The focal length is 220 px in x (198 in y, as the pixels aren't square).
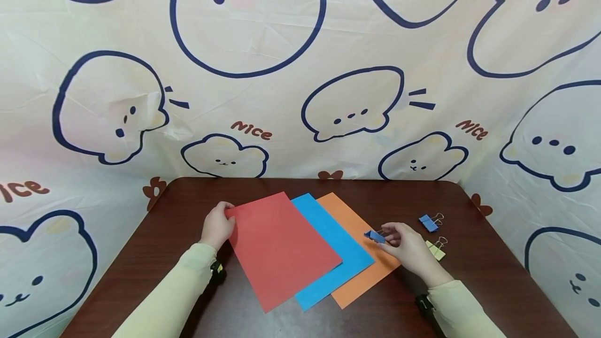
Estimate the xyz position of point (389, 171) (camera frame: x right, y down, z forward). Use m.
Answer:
(0.275, 0.007, 0.742)

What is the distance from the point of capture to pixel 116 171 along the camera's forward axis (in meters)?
0.513

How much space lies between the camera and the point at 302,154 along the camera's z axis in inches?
27.63

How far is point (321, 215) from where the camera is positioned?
0.644 meters

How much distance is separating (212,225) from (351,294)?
0.353 metres

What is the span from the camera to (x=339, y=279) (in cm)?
50.9

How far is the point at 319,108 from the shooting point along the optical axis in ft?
1.826

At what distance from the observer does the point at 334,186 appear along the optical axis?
75.8 centimetres

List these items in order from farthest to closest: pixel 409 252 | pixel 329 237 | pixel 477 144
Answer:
pixel 477 144 → pixel 329 237 → pixel 409 252

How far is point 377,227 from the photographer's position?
604 millimetres

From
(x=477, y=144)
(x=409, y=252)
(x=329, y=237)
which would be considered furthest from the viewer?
(x=477, y=144)

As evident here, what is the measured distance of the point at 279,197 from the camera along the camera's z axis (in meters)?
0.681

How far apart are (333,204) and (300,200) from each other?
0.100 m

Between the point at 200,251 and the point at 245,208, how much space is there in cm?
19.2

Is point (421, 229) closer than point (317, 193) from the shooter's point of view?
Yes

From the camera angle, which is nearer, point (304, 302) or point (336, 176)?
point (304, 302)

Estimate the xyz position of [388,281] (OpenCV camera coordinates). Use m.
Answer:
(0.188, 0.282, 0.509)

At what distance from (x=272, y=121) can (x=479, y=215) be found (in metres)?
0.675

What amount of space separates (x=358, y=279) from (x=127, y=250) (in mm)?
551

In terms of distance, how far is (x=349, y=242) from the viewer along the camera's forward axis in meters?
0.583

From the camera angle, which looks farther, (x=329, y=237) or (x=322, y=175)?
(x=322, y=175)

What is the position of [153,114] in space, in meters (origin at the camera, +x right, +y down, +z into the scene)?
(-0.382, -0.154, 0.560)

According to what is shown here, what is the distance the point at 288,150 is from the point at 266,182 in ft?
0.569
